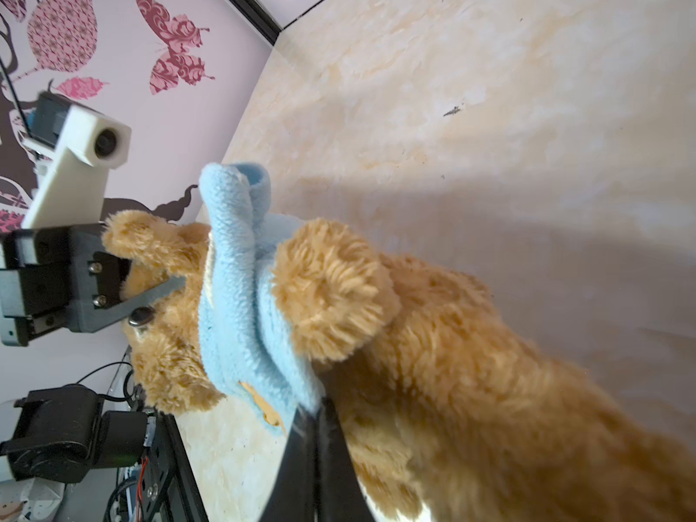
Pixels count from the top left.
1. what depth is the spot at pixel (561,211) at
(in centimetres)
18 cm
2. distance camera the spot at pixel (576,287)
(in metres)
0.17 m
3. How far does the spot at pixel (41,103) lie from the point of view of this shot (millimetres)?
160 mm
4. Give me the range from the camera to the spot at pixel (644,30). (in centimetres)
18 cm
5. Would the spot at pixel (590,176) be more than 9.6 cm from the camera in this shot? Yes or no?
yes
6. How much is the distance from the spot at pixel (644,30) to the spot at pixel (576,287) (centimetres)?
15 cm
